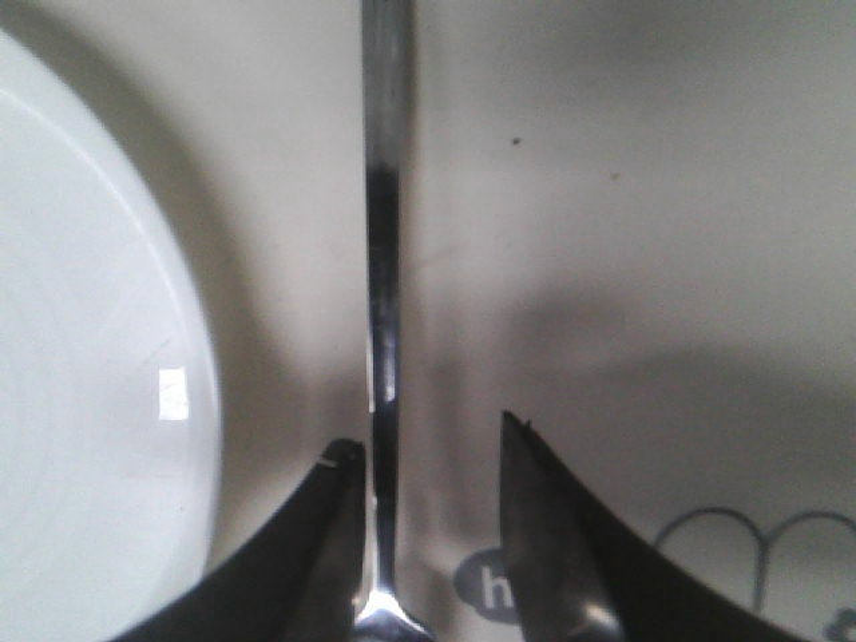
Alignment to the metal spoon at (x=381, y=621), two components please: lateral and vertical. Answer in cm. A rough figure will do. Just the number. Count right and up as positive.
Answer: [-1, -5]
In which direction and by how much should the end effector translate sideways to align with the plate at (x=111, y=408)? Answer in cm. A rough figure will do. Just the number. Positive means right.
Answer: -7
